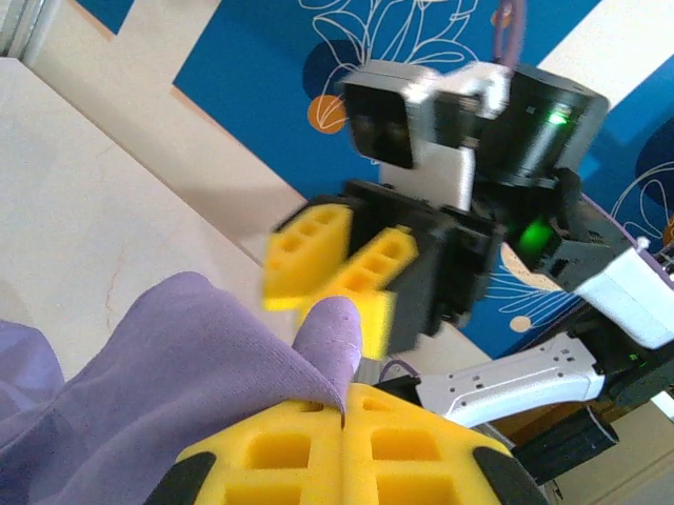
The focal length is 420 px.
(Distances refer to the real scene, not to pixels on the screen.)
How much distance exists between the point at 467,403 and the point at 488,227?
0.29 m

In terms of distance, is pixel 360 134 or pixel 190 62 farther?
pixel 190 62

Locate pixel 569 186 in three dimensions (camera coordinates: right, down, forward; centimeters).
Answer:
(14.8, -4.2, 26.3)

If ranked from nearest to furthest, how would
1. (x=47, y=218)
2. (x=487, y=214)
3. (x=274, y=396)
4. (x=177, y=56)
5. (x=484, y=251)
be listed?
(x=274, y=396) → (x=484, y=251) → (x=487, y=214) → (x=47, y=218) → (x=177, y=56)

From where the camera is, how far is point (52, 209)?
49.6 cm

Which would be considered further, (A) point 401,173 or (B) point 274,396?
(A) point 401,173

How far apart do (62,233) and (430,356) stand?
0.63 m

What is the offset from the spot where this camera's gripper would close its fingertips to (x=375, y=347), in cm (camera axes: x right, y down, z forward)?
(1.4, 0.5, 7.9)

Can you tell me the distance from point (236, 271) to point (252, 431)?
0.60 metres

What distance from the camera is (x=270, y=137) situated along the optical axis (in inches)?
26.96

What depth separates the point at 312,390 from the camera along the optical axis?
7.8 centimetres

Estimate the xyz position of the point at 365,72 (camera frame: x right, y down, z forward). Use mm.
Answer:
(13, -82, 189)

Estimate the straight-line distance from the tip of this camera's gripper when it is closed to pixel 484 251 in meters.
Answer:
0.13

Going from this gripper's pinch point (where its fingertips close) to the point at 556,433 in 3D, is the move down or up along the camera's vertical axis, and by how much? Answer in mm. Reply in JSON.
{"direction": "down", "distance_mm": 251}

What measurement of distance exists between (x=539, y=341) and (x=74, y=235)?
72.6 centimetres

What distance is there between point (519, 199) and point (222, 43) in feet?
1.81

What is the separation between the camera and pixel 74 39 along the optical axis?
673 mm

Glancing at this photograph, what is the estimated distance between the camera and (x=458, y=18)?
0.58 metres

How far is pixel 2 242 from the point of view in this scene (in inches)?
16.67

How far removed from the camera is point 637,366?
0.42 meters

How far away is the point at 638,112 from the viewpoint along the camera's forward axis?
58.0cm

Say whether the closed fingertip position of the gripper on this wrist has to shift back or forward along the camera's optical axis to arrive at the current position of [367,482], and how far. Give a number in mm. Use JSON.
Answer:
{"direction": "back", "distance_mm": 37}

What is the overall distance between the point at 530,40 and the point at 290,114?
0.36m

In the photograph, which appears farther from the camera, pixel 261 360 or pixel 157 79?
pixel 157 79

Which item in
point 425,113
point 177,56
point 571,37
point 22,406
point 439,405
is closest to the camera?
point 425,113

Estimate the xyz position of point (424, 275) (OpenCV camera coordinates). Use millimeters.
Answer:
(38, 10, 181)

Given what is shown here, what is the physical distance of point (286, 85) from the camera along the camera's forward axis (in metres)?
0.65
